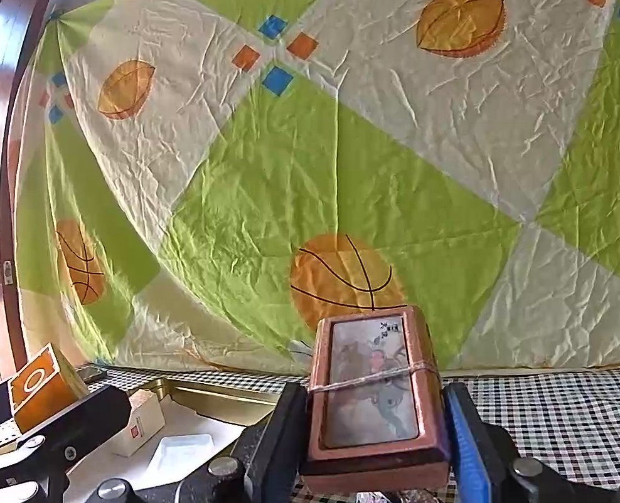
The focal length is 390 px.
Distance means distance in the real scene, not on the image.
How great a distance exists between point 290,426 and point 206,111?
1.813 ft

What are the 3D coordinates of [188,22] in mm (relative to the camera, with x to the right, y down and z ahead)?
(-228, -404, 571)

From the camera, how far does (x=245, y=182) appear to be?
534mm

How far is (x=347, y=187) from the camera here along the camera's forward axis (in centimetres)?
49.6

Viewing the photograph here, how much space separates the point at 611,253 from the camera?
0.392 m

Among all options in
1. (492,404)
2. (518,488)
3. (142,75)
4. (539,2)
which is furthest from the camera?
(142,75)

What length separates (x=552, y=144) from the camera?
0.417m

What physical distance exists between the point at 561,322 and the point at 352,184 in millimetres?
330

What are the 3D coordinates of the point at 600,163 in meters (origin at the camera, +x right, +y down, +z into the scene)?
(0.375, -0.130, 0.395)

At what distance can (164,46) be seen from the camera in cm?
58.4

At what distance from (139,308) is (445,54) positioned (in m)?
0.620

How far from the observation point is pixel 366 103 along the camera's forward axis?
488mm

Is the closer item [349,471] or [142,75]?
[349,471]

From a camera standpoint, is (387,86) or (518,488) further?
(387,86)

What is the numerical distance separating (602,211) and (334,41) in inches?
17.26

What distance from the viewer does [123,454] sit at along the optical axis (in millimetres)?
323

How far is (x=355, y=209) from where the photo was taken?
1.619 feet
